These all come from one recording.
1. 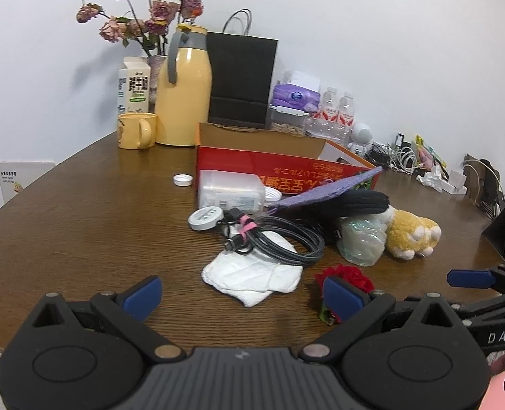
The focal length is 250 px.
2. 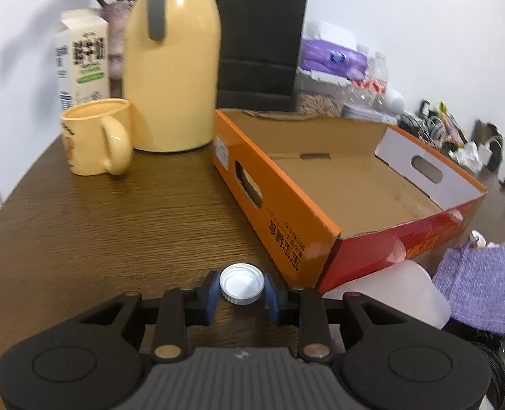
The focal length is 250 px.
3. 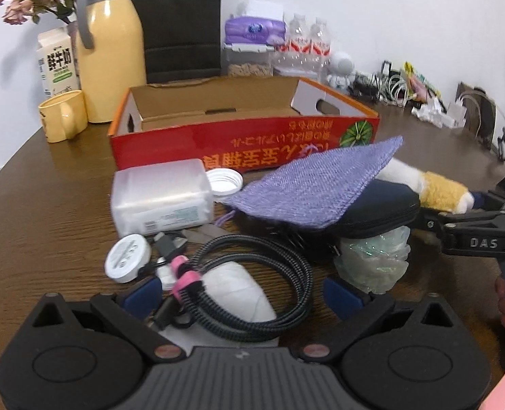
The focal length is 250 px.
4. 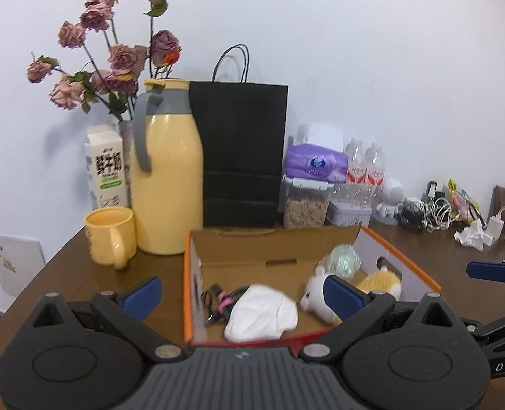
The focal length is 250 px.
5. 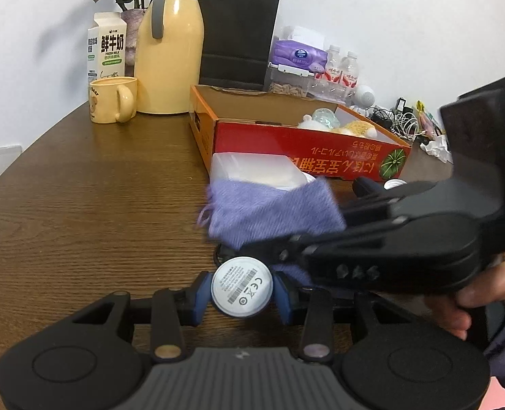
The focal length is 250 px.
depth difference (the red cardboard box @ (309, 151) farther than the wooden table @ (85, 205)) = 82 millimetres
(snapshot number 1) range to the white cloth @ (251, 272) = 220 millimetres
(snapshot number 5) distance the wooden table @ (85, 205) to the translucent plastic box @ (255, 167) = 173 millimetres
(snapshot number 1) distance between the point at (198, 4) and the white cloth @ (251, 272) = 664 millimetres
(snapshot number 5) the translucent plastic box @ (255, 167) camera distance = 237 millimetres
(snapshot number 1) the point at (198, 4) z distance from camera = 498 millimetres
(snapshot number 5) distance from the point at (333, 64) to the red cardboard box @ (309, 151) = 560 millimetres
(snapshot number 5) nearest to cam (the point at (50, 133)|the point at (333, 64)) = The point at (50, 133)
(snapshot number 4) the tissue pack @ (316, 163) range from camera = 529 millimetres
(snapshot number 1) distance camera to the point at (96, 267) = 203 millimetres
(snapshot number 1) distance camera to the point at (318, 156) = 638 millimetres
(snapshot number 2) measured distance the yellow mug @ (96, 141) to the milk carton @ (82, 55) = 179 millimetres
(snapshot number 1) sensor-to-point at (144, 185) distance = 372 millimetres
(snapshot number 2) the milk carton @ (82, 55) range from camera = 270 millimetres
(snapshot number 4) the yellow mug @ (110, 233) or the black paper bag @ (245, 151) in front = The yellow mug
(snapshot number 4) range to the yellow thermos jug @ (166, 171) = 397 millimetres
